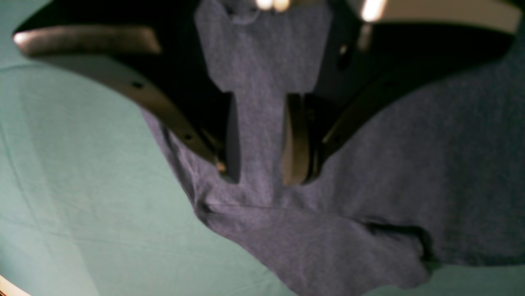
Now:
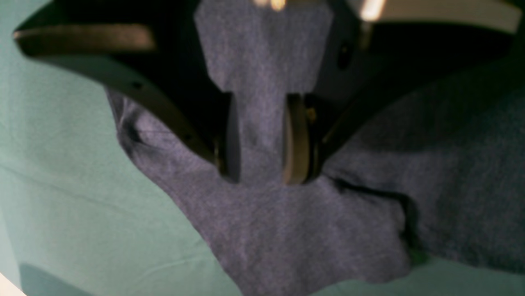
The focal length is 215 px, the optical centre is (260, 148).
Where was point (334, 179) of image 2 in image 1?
[365, 224]
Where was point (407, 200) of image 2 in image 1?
[422, 232]
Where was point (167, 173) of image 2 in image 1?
[237, 232]
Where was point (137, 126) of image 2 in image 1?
[207, 201]
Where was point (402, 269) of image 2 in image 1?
[424, 277]
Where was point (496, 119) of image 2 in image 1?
[484, 172]
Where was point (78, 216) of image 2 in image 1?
[168, 263]
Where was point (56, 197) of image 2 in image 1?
[148, 253]
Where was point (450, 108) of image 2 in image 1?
[448, 169]
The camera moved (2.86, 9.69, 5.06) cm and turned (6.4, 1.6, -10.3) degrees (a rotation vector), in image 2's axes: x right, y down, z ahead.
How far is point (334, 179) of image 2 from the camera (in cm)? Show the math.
Same point in image 1: (365, 224)
Lens distortion: small
Without the rotation = (365, 224) rotated by (-6.4, -1.6, 10.3) degrees = (345, 269)
Shift in y = 269 - 179 = 90 px
Pixels from centre = 269 - 148 = 121 px
Depth = (focal length × move down - pixels from centre × move ahead) / shift = (215 × 9.69 - 121 × 5.06) / 90 = (2083.35 - 612.26) / 90 = 1471.09 / 90 = 16.3 cm
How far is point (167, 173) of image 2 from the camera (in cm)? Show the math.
Same point in image 1: (237, 232)
Lens distortion: small
Without the rotation = (237, 232) rotated by (-6.4, -1.6, 10.3) degrees = (212, 255)
Shift in y = 255 - 173 = 82 px
Pixels from centre = 255 - 148 = 107 px
Depth = (focal length × move down - pixels from centre × move ahead) / shift = (215 × 9.69 - 107 × 5.06) / 82 = (2083.35 - 541.42) / 82 = 1541.93 / 82 = 18.8 cm
